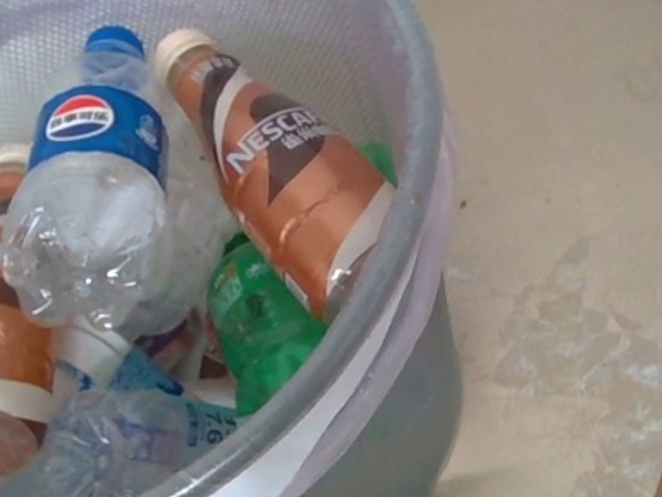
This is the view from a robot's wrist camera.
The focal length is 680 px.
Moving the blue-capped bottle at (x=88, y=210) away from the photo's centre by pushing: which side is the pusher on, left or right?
Right
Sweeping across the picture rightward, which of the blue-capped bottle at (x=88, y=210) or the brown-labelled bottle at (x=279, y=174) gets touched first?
The blue-capped bottle
